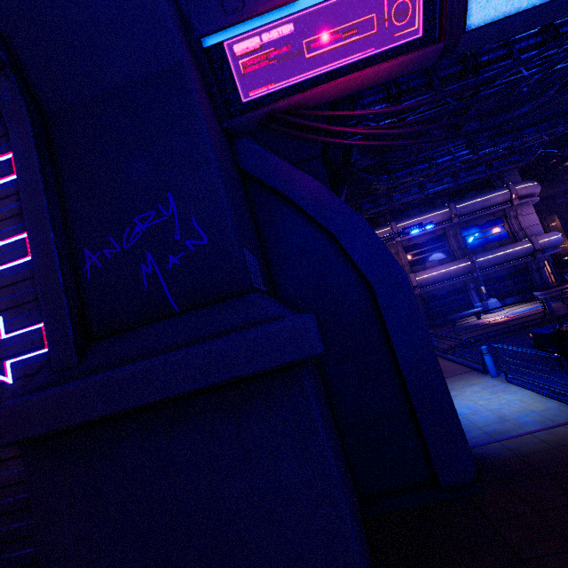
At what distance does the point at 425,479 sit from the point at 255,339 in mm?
5243

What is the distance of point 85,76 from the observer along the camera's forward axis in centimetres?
454

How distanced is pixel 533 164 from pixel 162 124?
39.3 metres

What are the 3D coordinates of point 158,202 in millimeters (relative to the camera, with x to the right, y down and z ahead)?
(-1903, -1231, 4305)

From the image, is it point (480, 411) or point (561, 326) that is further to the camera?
point (561, 326)

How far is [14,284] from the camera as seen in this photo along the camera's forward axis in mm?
4387

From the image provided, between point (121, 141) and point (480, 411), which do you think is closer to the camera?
point (121, 141)

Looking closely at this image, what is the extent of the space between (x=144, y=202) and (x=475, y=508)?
739 cm

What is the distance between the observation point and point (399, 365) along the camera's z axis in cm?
570

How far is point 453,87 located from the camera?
958cm

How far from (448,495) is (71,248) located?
778 cm

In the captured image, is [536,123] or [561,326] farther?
[536,123]

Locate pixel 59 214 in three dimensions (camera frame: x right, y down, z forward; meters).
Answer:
(-3.46, -1.07, 4.37)

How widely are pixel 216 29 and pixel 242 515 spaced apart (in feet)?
25.1

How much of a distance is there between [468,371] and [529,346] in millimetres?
3886

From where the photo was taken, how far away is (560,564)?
143 inches

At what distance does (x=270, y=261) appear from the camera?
655 centimetres

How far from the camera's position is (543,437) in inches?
240

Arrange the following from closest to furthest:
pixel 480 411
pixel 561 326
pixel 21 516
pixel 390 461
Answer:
pixel 21 516
pixel 390 461
pixel 480 411
pixel 561 326

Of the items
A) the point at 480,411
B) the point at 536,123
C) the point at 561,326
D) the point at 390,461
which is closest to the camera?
the point at 390,461

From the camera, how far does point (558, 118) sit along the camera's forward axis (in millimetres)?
16484

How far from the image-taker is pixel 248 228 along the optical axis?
5.30 metres

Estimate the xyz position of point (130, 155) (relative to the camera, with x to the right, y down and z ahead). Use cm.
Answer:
(-241, -201, 444)
